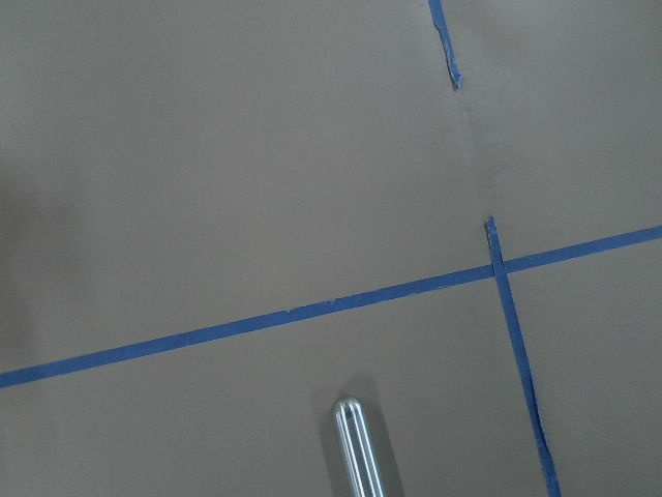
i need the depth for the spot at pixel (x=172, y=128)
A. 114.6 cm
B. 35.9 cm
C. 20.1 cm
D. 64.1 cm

B

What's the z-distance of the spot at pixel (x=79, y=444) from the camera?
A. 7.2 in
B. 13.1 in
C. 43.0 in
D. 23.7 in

B

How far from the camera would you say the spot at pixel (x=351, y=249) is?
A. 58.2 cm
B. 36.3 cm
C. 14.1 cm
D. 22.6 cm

B

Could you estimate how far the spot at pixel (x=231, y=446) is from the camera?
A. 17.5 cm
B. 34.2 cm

B

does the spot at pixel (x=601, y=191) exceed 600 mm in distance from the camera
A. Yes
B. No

B

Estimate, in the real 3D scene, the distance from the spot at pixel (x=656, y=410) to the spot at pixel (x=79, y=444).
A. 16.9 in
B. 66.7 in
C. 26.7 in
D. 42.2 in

A

